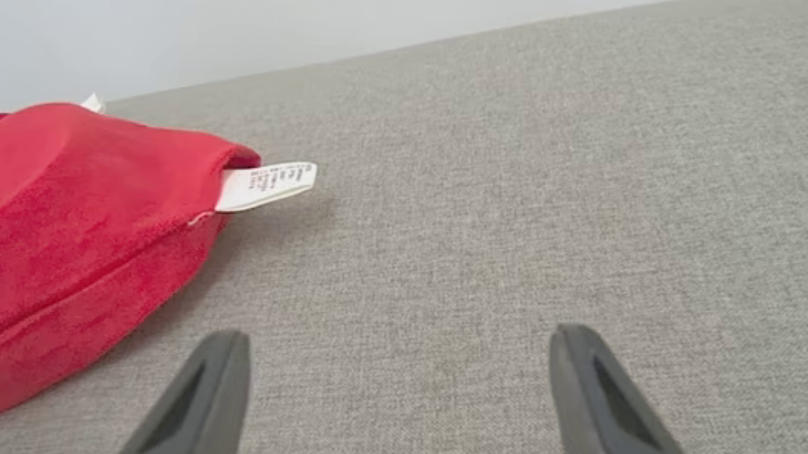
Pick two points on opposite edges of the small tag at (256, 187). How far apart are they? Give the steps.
Actual span ~ 3.2 cm
Edge pixels: (220, 192), (313, 181)
Span in the image = sqrt((313 - 220)**2 + (192 - 181)**2) = 94 px
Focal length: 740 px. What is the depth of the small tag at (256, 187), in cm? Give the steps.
Depth = focal length * actual span / span in the image = 740 * 3.2 / 94 = 25.2 cm
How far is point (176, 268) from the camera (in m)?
0.226
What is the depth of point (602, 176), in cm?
24.7
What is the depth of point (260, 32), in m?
0.593
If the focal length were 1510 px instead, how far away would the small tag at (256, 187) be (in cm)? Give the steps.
Depth = focal length * actual span / span in the image = 1510 * 3.2 / 94 = 51.4 cm
